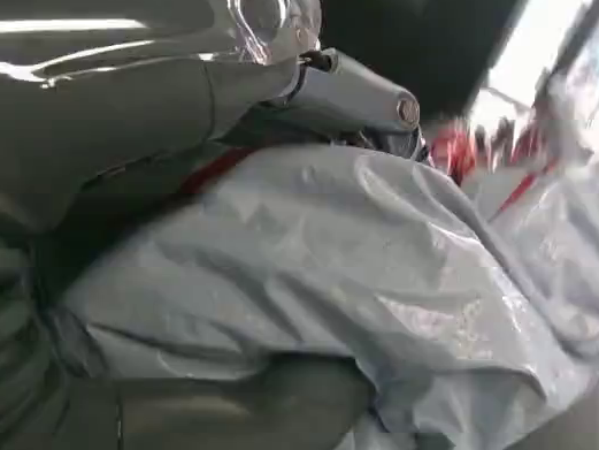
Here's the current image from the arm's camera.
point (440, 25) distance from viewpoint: 0.276 meters.
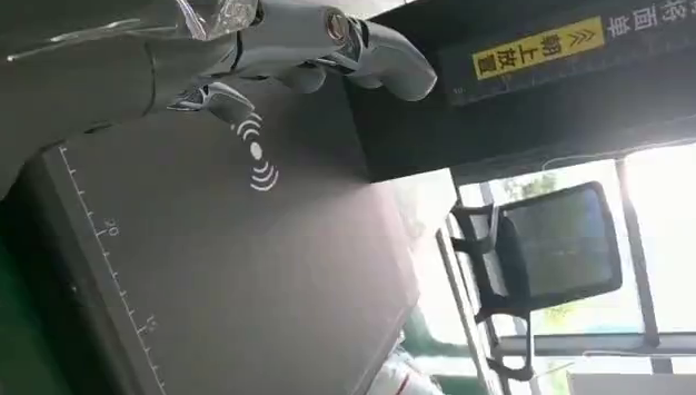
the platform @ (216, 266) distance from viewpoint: 0.291 meters.
